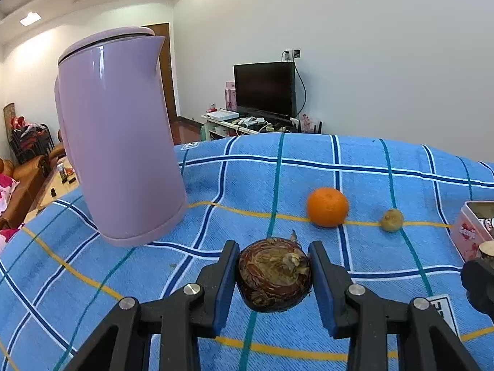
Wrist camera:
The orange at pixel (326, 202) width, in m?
That'd be about 0.046 metres.
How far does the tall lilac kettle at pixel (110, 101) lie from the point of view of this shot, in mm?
Roughly 150 millimetres.
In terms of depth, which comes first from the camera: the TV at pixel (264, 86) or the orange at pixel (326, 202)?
The orange is closer to the camera.
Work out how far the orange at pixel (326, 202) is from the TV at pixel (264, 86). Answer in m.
They're about 1.777 metres apart.
